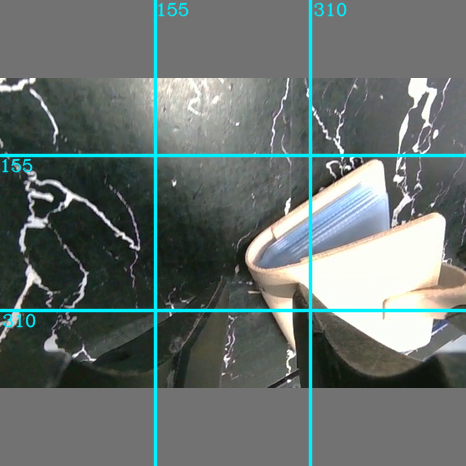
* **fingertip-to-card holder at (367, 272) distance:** 45 mm.
